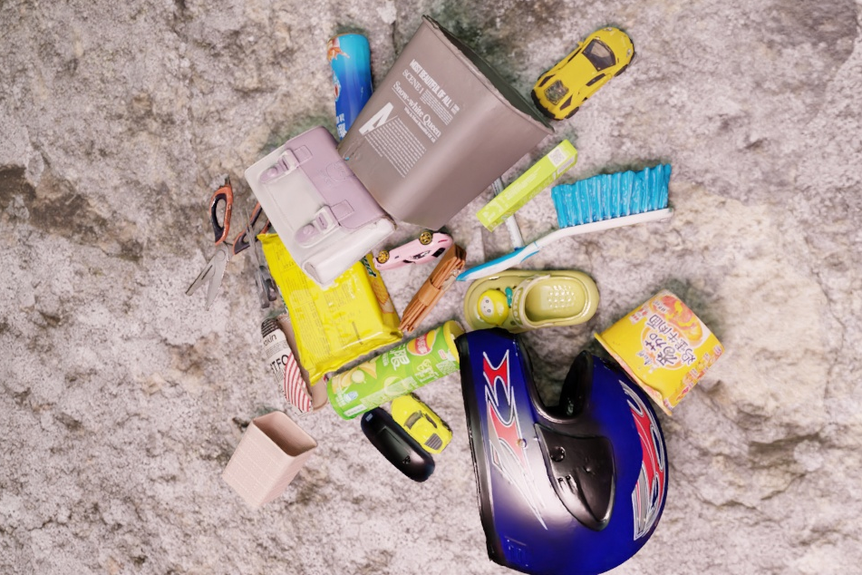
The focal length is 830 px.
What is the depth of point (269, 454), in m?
1.225
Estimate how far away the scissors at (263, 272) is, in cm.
128.2
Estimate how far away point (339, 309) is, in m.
1.205
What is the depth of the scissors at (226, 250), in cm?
134.8
